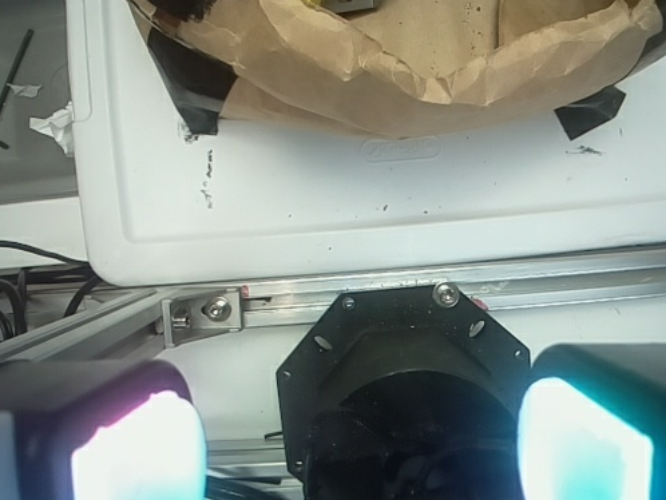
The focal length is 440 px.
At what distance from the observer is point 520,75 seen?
0.156 meters

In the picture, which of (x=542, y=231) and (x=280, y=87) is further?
(x=542, y=231)

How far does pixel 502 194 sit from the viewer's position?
283 millimetres

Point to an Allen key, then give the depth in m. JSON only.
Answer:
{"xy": [6, 91], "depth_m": 0.328}

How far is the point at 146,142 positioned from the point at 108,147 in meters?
0.026

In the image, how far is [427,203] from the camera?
11.32 inches

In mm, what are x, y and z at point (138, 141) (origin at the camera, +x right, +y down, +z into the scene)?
(-133, -74, 297)

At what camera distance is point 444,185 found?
0.938 feet

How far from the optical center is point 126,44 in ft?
0.958

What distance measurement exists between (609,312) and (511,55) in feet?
0.703

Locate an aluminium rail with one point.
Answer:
(474, 288)

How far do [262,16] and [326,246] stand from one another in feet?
0.528

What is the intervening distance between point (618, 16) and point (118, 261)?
1.016 ft

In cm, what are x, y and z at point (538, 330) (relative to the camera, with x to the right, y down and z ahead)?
(13.7, 5.5, 29.2)

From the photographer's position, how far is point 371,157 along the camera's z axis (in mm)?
287

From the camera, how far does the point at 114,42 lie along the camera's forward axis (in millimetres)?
292

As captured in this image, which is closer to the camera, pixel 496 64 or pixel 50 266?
pixel 496 64

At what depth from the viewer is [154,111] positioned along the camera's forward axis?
0.295m

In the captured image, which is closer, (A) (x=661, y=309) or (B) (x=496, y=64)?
(B) (x=496, y=64)
